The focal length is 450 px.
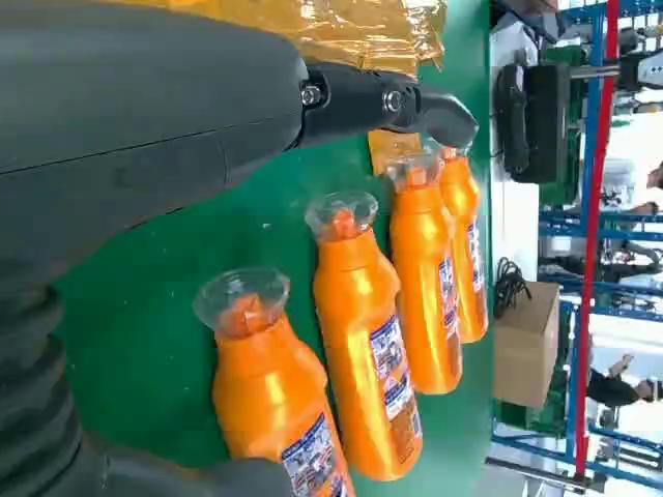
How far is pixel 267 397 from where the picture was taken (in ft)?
0.944

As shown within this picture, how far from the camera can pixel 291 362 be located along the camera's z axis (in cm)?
29.5

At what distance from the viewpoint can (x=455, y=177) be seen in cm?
54.5

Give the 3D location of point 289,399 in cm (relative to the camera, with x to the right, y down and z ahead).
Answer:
(-2.7, 9.9, 29.2)

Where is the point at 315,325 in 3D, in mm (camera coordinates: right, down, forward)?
(-14, 70, 406)

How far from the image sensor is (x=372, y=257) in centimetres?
36.7

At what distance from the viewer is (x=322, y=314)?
1.263 ft

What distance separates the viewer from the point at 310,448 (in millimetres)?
309

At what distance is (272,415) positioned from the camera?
0.288 m

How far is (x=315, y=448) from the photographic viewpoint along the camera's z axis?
0.313 metres

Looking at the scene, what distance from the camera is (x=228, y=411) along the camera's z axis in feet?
0.966

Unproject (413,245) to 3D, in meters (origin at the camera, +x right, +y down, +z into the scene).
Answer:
(0.089, -0.003, 0.474)
